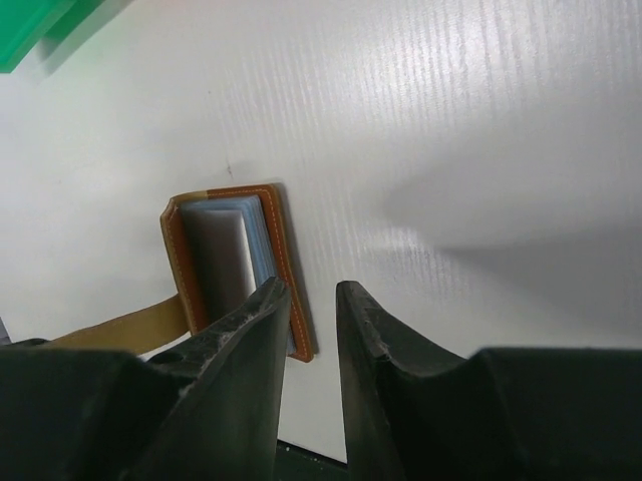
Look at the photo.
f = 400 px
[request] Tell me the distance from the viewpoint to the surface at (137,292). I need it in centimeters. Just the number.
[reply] 30.9
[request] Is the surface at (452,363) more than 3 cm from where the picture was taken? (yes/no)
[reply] yes
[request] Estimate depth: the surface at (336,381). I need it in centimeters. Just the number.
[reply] 22.5
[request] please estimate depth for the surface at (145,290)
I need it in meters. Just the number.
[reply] 0.302
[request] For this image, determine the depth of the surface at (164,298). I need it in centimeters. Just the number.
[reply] 29.2
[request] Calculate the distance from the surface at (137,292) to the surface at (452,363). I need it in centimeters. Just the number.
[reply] 29.4
